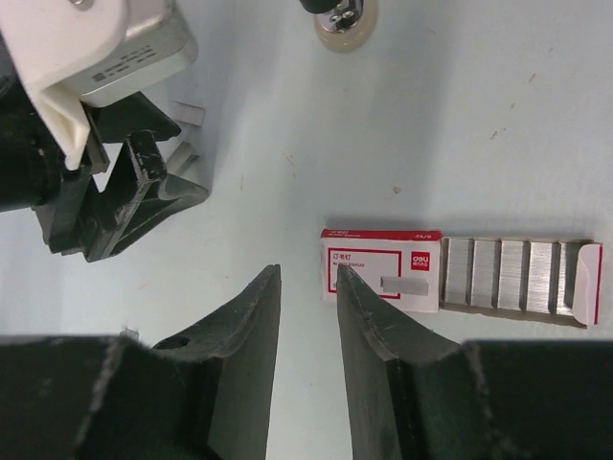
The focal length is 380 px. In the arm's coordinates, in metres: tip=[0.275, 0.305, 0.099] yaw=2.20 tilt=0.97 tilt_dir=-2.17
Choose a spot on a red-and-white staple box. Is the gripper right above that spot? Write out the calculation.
Red-and-white staple box: at (383, 278)
Going straight down, the gripper lands at: (362, 262)
Offset right in the picture ≈ 0.011 m
Offset up in the picture ≈ -0.008 m
Picture right, in the arm's axes = (cos(yaw), sin(yaw)) = (cos(2.20), sin(2.20)) = (-0.589, 0.808)
Picture up, in the arm's axes = (-sin(yaw), cos(yaw)) = (-0.808, -0.589)
Move = offset right × picture right + offset up × picture up = 0.011 × (-0.589, 0.808) + (-0.008) × (-0.808, -0.589) = (0.000, 0.014) m
New position = tip + move = (0.275, 0.305) + (0.000, 0.014) = (0.275, 0.319) m
Length of the move = √(0.000² + 0.014²) = 0.014 m
Lined up (within 0.02 m)? 0.014 < 0.02, so yes
